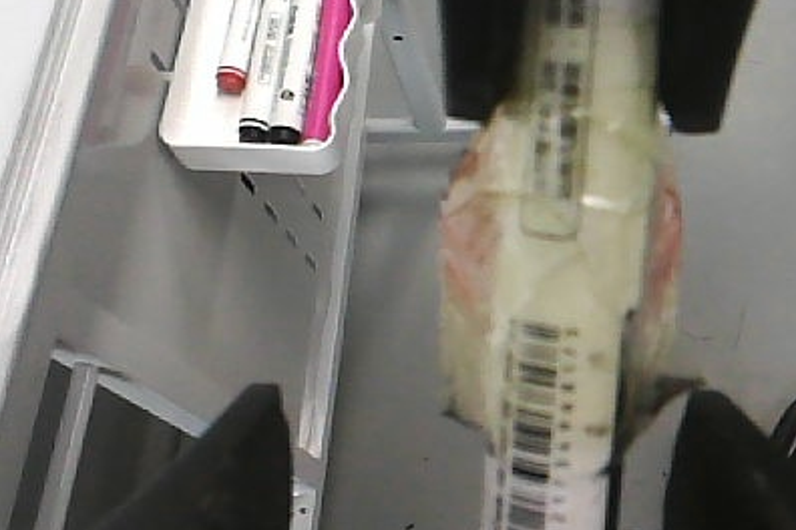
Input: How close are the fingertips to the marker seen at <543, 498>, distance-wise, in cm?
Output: 1.9
